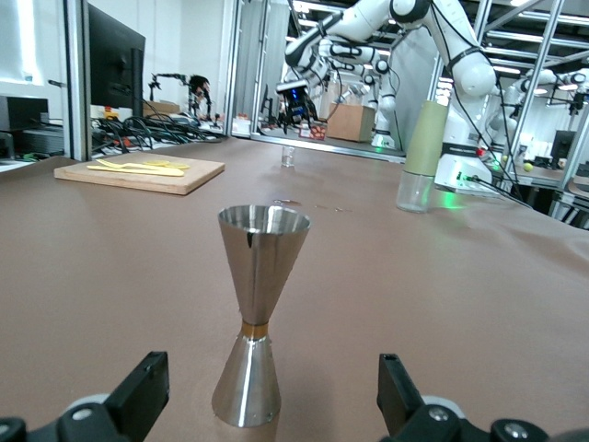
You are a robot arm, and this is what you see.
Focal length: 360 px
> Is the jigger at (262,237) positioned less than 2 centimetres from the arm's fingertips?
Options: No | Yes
No
